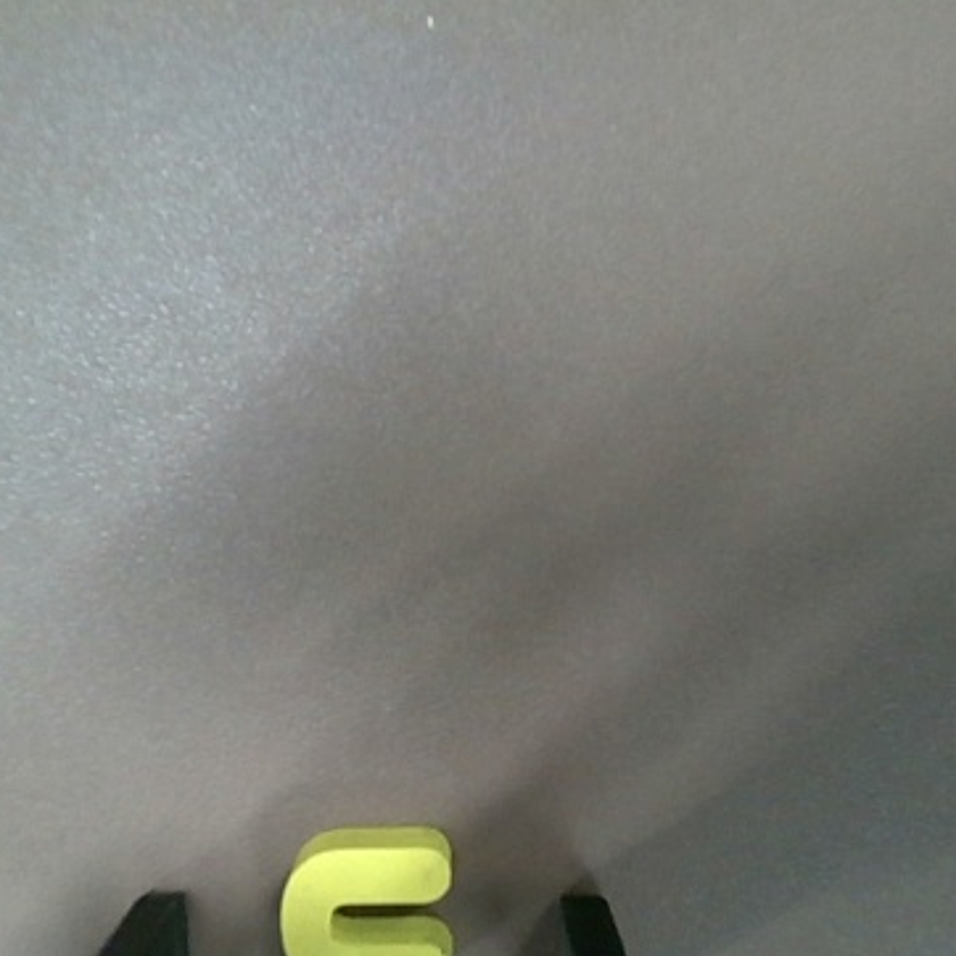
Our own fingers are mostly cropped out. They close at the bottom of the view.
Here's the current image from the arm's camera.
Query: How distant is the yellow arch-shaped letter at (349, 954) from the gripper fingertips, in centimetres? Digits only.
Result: 2.1
